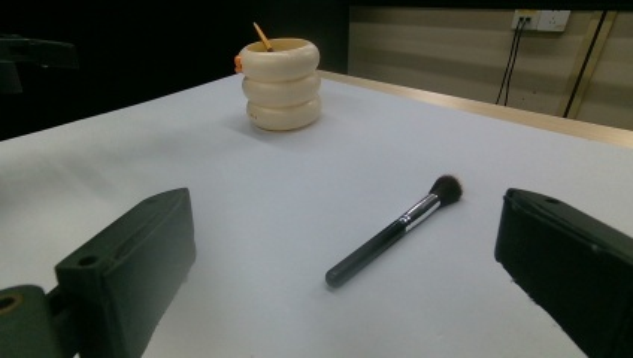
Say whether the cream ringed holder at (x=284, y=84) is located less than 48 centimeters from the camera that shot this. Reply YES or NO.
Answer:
YES
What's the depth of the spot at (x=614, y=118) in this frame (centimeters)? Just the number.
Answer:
119.6
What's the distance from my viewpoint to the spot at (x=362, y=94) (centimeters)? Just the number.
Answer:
51.3
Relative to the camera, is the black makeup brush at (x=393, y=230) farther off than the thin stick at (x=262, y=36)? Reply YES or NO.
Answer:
NO
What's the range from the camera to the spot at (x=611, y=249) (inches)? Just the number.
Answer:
2.3
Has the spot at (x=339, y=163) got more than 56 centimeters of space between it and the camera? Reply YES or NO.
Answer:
NO
